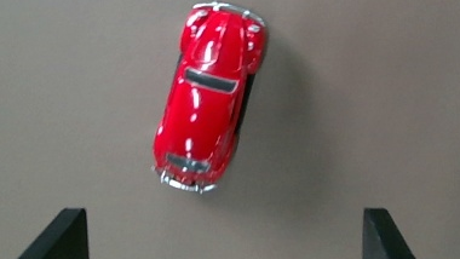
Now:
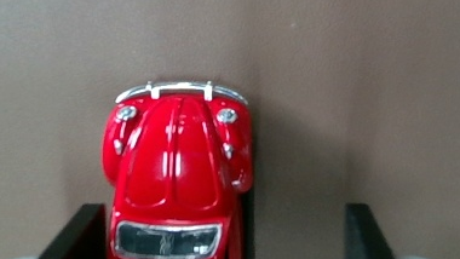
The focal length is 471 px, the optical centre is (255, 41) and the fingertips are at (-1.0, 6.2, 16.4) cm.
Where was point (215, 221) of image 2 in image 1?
[236, 78]
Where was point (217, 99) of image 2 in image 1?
[249, 20]
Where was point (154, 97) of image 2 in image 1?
[215, 9]
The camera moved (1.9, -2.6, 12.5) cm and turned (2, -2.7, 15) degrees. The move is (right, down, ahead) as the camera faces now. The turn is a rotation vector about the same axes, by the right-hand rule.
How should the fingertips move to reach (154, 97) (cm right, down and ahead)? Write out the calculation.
In image 1: (215, 9)
Lens distortion: small
Corrected for the turn = (215, 9) rotated by (-2, 2.7, -15) degrees = (232, 34)
Disparity in x = 232 - 154 = 78 px
Pixels from centre = 232 - 255 = -23 px
Depth = (focal length · move right - pixels from centre · move ahead) / disparity = (471 · 1.9 - (-23) · 12.5) / 78 = (894.9 - (-287.5)) / 78 = 1182.4 / 78 = 15.2 cm
Right of the camera = (x - centre x) · depth / focal length = (154 - 255) · 15.2 / 471 = -3.3 cm
Down from the camera = (y - centre y) · depth / focal length = (97 - 41) · 15.2 / 471 = 1.8 cm
From the fingertips = (right, down, depth) - fingertips = (-3.3, 1.8, 15.2) - (-1.0, 6.2, 16.4) = (-2.3, -4.4, -1.2) cm
If I closed now, would that point be between the fingertips? no
